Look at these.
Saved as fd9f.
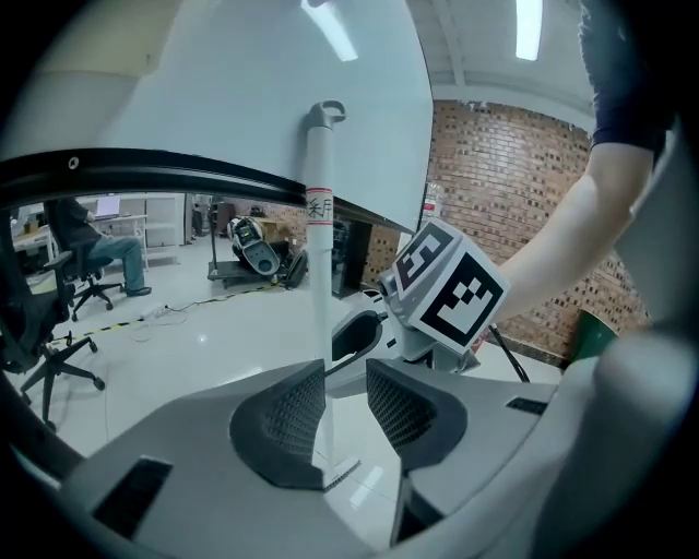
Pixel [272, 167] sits 0.109 metres from the camera.
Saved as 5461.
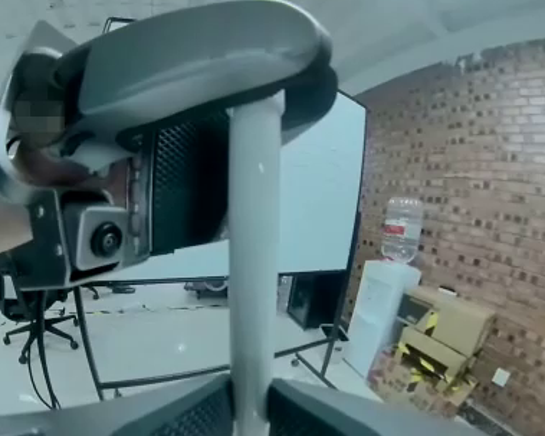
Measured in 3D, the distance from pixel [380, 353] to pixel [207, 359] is 1.222 metres.
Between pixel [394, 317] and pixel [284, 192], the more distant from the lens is pixel [394, 317].
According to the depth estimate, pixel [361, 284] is 1.458 metres from the camera.
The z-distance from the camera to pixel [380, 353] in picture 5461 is 1.163 metres.
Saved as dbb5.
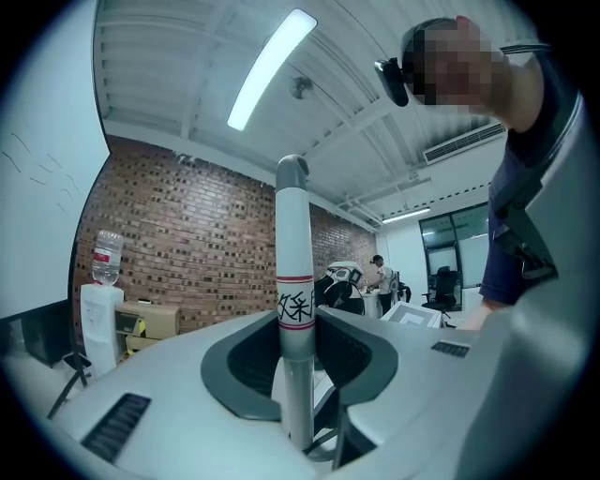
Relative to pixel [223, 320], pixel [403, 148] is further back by 0.273 metres.
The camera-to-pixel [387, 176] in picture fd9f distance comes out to 0.309 metres.
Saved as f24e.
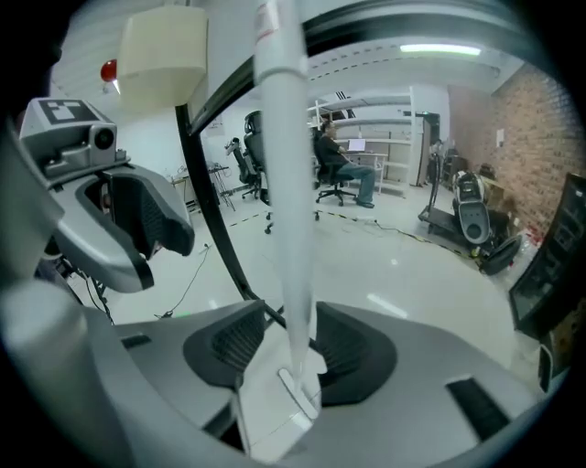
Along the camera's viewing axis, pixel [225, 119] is 2.648 metres out.
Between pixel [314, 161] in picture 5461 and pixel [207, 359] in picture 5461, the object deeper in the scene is pixel [207, 359] in picture 5461.
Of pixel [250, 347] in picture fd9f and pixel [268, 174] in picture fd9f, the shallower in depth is pixel [268, 174] in picture fd9f.
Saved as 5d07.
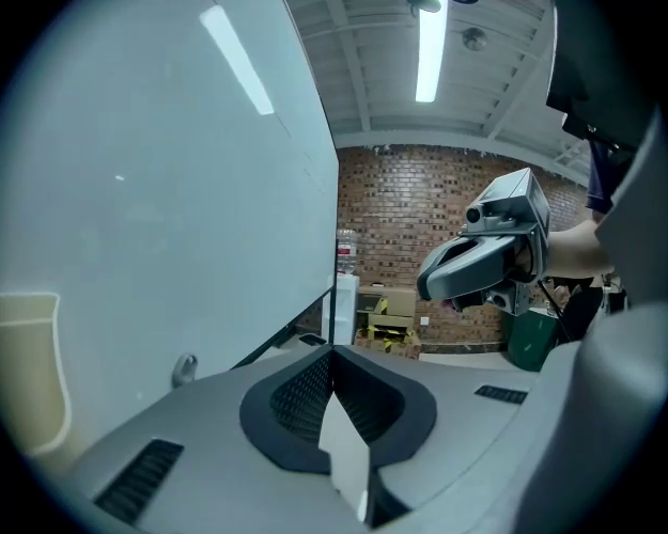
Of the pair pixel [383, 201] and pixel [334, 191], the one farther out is pixel [383, 201].
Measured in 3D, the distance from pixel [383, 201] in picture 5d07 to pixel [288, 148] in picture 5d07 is 1.524 metres.
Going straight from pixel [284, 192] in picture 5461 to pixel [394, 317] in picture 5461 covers 1.116 metres.
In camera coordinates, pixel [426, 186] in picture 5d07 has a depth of 1.524 metres.
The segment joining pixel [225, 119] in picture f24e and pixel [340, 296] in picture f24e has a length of 4.186 metres.
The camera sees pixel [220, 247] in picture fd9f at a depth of 2.769 metres.
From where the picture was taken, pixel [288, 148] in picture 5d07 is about 0.359 metres away.
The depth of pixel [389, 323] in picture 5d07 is 1.315 metres.
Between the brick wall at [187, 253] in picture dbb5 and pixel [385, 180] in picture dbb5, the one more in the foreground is the brick wall at [187, 253] in picture dbb5.
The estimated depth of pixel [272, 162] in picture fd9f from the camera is 0.108 metres.
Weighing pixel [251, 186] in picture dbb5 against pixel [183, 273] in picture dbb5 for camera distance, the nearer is pixel [183, 273] in picture dbb5.
